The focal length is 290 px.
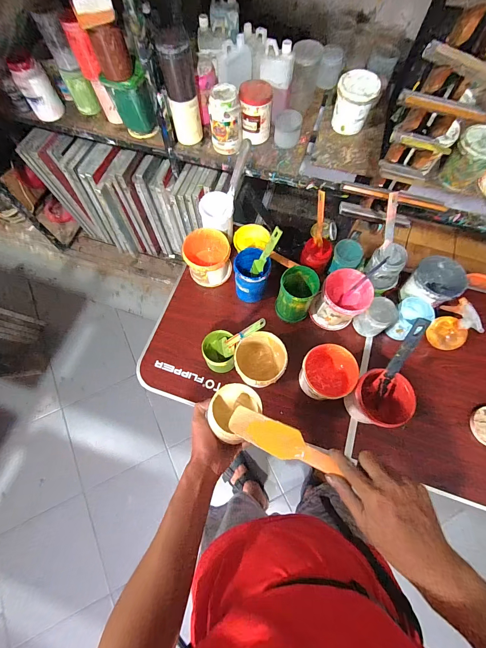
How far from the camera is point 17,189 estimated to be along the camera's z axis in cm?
148.2

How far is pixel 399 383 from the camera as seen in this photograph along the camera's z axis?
0.678 m

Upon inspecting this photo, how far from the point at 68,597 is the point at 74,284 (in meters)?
1.451

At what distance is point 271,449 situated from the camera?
42.5 cm

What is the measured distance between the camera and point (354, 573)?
383mm

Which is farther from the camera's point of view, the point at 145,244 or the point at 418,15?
the point at 145,244

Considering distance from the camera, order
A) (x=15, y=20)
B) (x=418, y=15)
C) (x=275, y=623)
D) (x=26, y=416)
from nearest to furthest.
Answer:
(x=275, y=623)
(x=15, y=20)
(x=418, y=15)
(x=26, y=416)

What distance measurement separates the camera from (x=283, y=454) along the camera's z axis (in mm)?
416

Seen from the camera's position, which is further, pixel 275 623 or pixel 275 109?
pixel 275 109

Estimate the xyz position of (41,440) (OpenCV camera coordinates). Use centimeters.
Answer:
(-96.3, 55.5, 136.7)

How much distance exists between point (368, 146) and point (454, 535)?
69.76 inches

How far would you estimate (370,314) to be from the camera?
29.64 inches

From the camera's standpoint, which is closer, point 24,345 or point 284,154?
point 284,154

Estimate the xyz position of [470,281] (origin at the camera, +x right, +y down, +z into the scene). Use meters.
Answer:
(1.057, -0.198, 1.328)

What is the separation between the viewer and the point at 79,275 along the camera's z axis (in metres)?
1.691

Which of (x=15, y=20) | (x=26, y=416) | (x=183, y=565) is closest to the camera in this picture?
(x=183, y=565)

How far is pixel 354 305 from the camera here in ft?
2.587

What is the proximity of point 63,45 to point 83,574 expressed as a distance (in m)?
1.855

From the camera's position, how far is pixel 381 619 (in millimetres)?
282

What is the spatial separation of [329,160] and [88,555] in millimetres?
1762

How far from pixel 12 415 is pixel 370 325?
5.521 feet

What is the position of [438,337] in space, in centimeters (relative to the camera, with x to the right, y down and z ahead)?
(53.7, 3.8, 78.6)

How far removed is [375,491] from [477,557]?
162.0 centimetres
